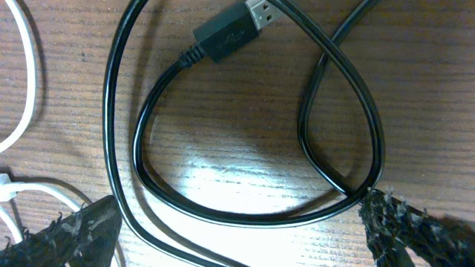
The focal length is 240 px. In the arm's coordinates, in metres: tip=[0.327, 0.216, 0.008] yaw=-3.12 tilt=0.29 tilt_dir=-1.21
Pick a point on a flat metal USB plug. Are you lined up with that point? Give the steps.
Flat metal USB plug: at (231, 30)
Where the gripper would land: (239, 199)
Error right in the picture ≈ -0.002 m
Error up in the picture ≈ 0.074 m
Picture right, in the arm's axes = (cos(yaw), sin(yaw)) = (cos(-3.12), sin(-3.12)) = (-1.000, -0.022)
Picture up, in the arm's axes = (-sin(yaw), cos(yaw)) = (0.022, -1.000)
Move = error right × picture right + error up × picture up = -0.002 × (-1.000, -0.022) + 0.074 × (0.022, -1.000) = (0.004, -0.074) m
Target = tip + move = (0.327, 0.216) + (0.004, -0.074) = (0.331, 0.142) m
Length of the move = √(0.004² + (-0.074)²) = 0.074 m
Lined up (within 0.02 m)? 0.074 ≥ 0.02, so no
